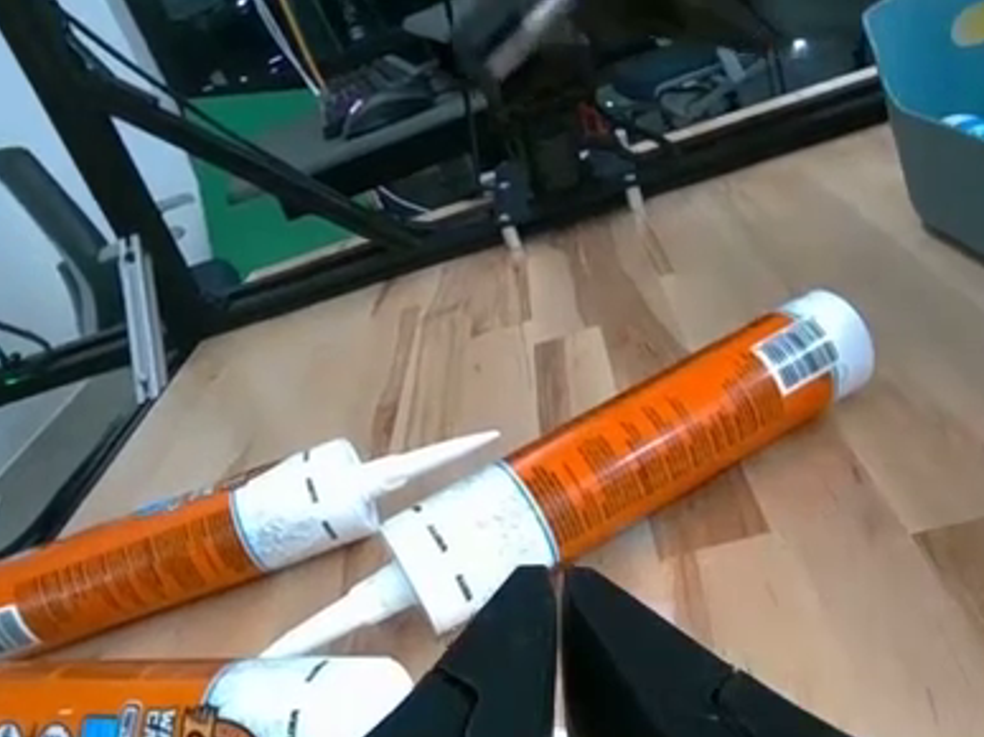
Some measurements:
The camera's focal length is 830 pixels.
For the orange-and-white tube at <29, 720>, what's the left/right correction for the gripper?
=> Left: 0.18 m.
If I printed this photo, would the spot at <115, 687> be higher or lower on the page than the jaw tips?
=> Lower.
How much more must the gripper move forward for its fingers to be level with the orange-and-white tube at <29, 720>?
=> 0.16 m.
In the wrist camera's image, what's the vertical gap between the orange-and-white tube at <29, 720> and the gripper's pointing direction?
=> Down: 0.14 m.
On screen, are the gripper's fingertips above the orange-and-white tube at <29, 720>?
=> Yes.
